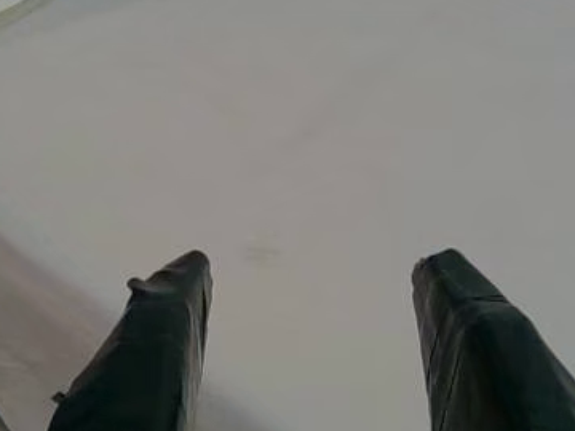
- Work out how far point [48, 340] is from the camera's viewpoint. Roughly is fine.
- 47 cm
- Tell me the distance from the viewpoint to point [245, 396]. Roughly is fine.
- 38 cm
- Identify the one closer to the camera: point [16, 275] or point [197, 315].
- Point [197, 315]
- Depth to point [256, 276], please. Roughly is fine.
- 44 cm
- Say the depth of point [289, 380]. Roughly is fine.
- 39 cm
